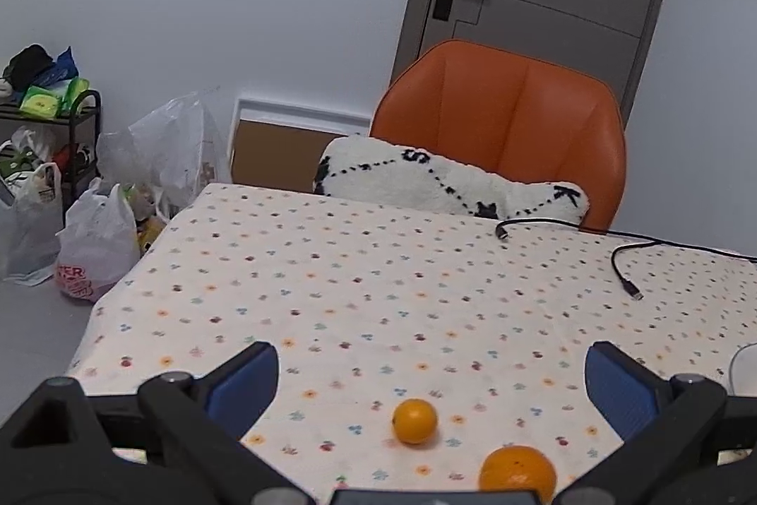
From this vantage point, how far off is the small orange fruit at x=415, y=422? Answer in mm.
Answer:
around 264 mm
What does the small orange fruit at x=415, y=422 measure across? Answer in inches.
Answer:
around 1.0 in
